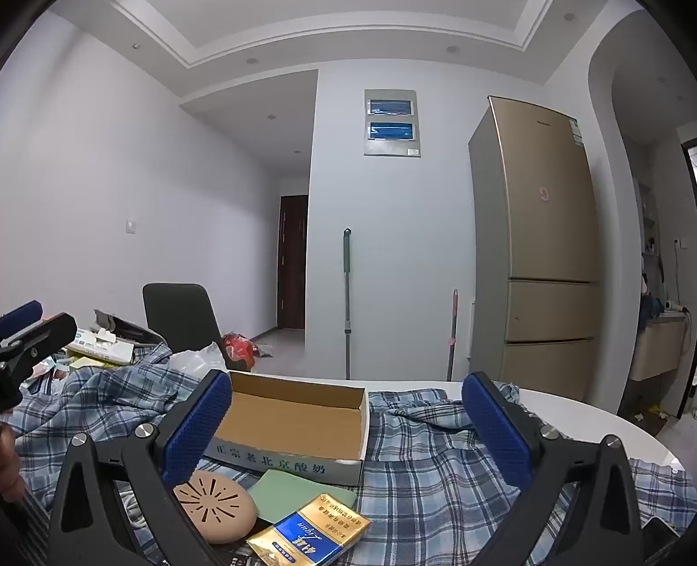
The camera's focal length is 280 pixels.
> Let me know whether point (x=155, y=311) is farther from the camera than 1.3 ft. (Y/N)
Y
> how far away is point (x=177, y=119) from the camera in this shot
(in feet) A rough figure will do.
6 ft
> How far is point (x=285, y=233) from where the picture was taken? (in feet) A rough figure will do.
14 ft
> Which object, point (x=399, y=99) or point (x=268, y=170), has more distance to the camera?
point (x=268, y=170)
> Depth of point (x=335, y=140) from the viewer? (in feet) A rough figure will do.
5 ft
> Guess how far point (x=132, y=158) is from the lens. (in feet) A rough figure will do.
4 ft
